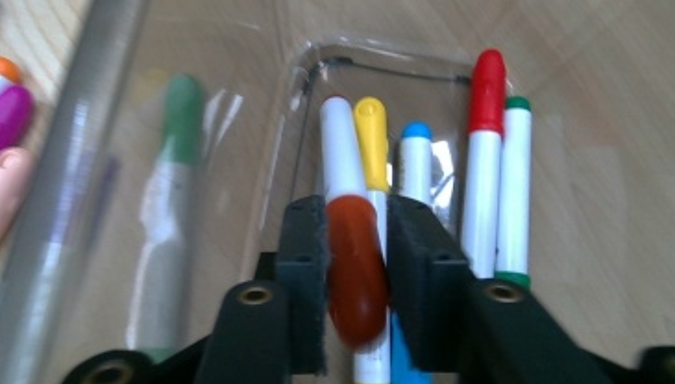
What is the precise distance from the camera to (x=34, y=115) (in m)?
0.20

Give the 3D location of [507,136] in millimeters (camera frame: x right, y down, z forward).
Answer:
(82, -27, 197)

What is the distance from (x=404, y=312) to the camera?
0.08 metres

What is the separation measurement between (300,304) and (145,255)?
0.451ft

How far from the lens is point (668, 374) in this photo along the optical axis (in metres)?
0.06

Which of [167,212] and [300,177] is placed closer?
[167,212]

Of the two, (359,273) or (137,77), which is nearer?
(359,273)

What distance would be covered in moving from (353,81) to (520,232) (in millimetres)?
112

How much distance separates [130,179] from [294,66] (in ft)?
0.33

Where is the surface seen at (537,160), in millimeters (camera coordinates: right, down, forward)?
(103, -16, 212)

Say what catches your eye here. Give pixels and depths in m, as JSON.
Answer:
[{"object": "yellow marker", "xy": [370, 136], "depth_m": 0.185}, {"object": "red-brown marker", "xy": [353, 247], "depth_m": 0.097}, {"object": "light blue marker", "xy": [413, 160], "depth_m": 0.190}, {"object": "green-ended marker", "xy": [514, 192], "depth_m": 0.190}, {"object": "red marker", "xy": [487, 145], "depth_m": 0.192}]

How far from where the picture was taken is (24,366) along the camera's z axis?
0.17 m

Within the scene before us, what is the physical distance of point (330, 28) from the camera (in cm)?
22.2

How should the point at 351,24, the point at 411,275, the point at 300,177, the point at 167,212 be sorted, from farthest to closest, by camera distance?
the point at 351,24 → the point at 300,177 → the point at 167,212 → the point at 411,275

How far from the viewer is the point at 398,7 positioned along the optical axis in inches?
9.07

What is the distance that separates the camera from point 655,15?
0.810 feet

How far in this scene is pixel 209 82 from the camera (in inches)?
8.21

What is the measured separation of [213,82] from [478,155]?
0.452 feet
